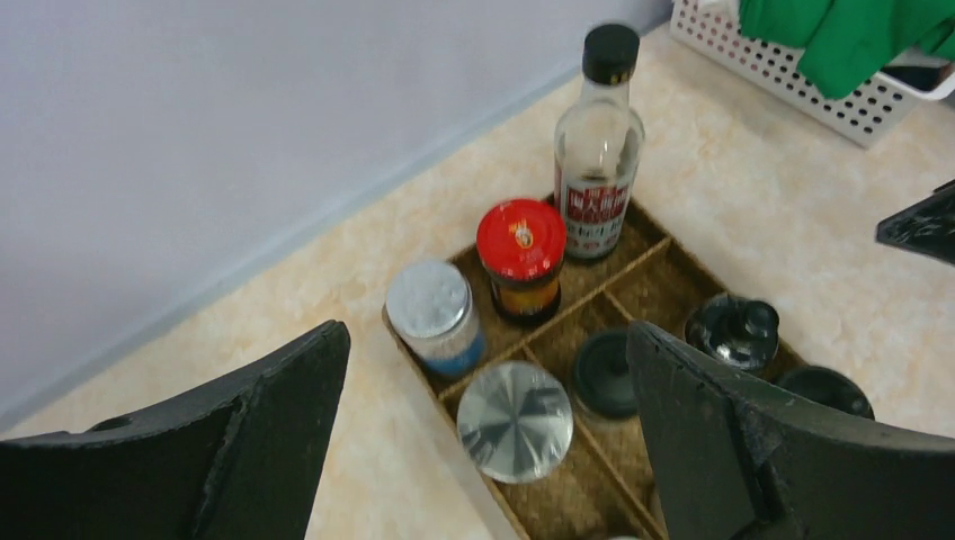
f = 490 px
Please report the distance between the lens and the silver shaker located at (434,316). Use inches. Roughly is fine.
Around 13 in.
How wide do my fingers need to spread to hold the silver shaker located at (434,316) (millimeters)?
Approximately 55 mm.
